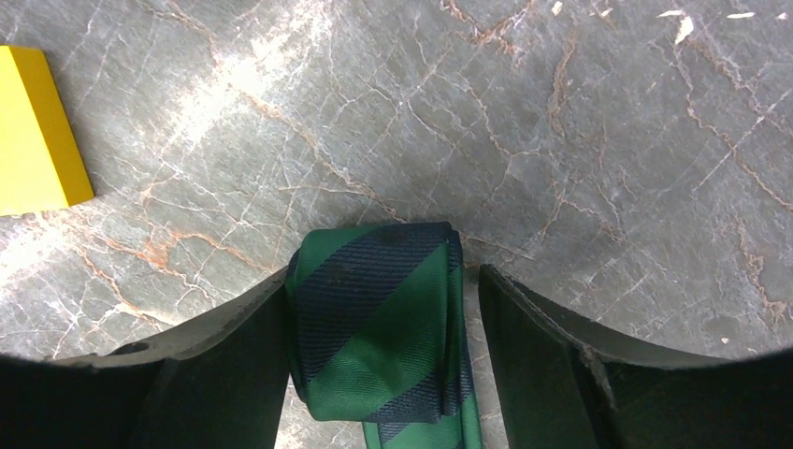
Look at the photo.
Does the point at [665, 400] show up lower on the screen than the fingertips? Yes.
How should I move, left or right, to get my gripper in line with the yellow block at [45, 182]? Left.
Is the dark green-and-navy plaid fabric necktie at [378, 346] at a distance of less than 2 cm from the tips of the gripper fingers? No.
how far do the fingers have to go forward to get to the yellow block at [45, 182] Around 1.1 cm.
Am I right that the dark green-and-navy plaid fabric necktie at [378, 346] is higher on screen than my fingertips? No.
